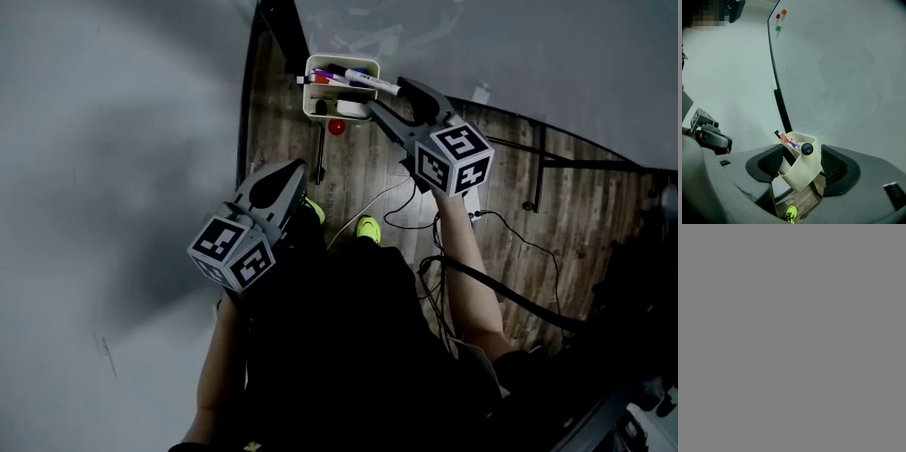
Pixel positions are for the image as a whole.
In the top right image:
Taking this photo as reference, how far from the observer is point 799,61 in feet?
0.396

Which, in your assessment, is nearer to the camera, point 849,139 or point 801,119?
point 849,139

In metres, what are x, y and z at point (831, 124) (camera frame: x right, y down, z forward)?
(0.064, 0.023, 0.101)

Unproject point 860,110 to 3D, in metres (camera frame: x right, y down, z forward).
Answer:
(0.083, -0.002, 0.060)

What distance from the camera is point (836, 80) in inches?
2.98

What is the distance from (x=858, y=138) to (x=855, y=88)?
0.071 metres

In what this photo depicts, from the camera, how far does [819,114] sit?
0.118 meters

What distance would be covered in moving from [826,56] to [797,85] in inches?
3.40

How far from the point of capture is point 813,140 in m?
0.144

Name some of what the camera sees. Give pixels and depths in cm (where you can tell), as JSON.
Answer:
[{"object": "whiteboard marker", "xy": [806, 149], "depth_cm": 7.7}, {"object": "cream holder", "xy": [801, 173]}]

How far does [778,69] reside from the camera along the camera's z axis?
20.2cm

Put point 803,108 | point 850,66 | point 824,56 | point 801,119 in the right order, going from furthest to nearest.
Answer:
point 801,119 > point 803,108 > point 824,56 > point 850,66

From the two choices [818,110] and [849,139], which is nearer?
[849,139]

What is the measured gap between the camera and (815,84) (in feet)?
0.351

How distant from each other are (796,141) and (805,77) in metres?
0.198

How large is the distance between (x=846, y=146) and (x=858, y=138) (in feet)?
0.086

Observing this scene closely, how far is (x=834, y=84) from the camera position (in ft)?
0.266

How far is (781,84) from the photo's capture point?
0.212 metres
